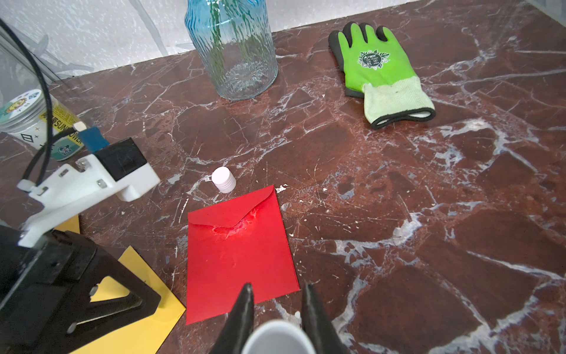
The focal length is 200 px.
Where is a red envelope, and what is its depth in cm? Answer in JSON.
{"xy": [238, 245], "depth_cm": 21.1}
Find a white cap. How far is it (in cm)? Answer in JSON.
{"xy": [223, 177], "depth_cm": 24.0}
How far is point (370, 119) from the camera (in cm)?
25.3
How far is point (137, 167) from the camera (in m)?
0.173
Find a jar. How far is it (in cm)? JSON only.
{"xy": [227, 25], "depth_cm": 27.0}
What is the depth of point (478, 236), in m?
0.175
